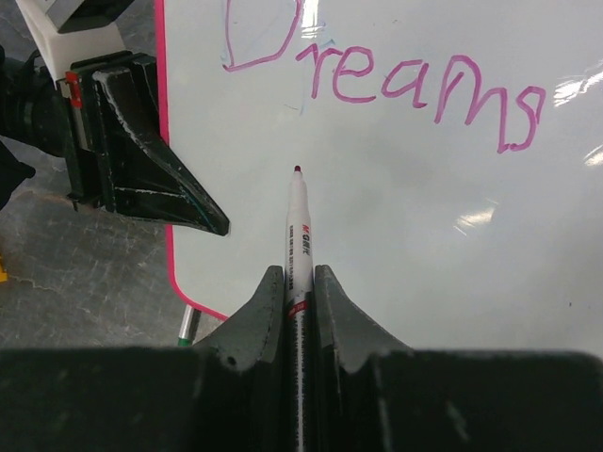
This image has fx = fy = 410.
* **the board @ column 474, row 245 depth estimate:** 22.5 cm
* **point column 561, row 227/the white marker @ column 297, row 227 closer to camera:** The white marker @ column 297, row 227
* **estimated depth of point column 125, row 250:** 38.7 cm
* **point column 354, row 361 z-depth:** 6.8 cm
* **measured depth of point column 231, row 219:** 28.3 cm
